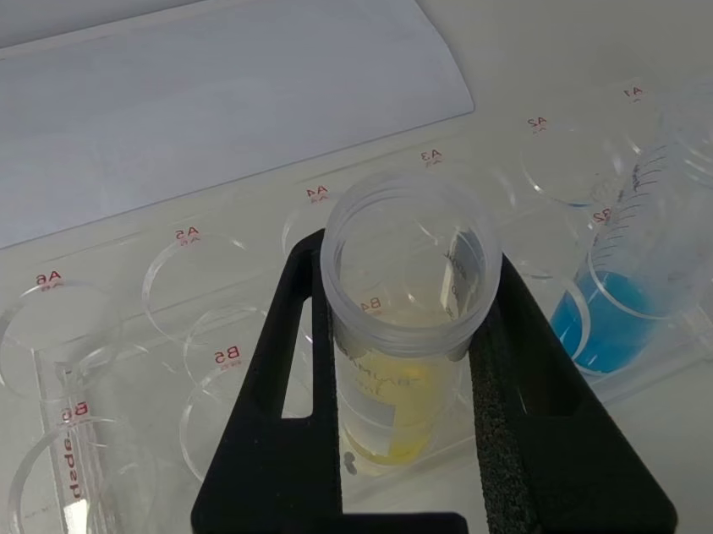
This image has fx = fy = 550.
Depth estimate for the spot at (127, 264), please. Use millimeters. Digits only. 218
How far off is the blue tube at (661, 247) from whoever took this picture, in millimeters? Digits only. 129
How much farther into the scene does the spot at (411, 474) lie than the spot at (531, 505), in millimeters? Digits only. 121
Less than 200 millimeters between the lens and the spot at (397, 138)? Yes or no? No.
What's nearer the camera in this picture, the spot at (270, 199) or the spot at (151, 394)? spot at (151, 394)
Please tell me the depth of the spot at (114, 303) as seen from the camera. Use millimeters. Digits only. 211
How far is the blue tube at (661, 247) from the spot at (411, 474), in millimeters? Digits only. 109
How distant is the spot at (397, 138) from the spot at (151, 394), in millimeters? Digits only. 151
